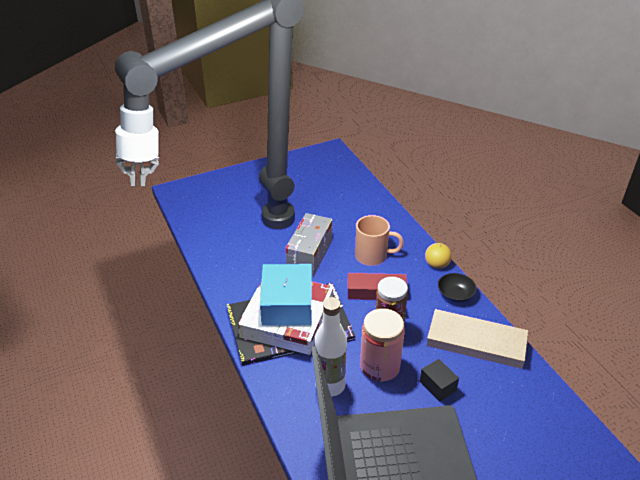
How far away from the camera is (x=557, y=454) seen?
121.5 centimetres

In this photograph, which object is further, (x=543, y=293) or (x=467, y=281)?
(x=543, y=293)

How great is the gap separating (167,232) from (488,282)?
138.9 centimetres

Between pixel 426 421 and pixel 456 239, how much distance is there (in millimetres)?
1733

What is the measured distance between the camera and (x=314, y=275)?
157.0 centimetres

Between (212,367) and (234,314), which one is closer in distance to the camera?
(234,314)

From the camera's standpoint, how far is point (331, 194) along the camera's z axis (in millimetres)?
1814

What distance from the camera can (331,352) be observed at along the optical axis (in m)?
1.226

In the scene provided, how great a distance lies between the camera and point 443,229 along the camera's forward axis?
2.958 metres

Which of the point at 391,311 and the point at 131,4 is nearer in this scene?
the point at 391,311

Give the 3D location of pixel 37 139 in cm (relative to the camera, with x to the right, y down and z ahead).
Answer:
(-148.8, -53.0, 352.4)

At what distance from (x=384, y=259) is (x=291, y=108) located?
232.3cm

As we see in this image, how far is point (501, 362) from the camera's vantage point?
1.369 meters

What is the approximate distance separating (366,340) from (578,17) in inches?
101.88

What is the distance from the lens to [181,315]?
2568 millimetres

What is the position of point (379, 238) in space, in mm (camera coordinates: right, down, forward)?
(138, -3, 1546)

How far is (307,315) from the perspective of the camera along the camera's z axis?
4.446 feet
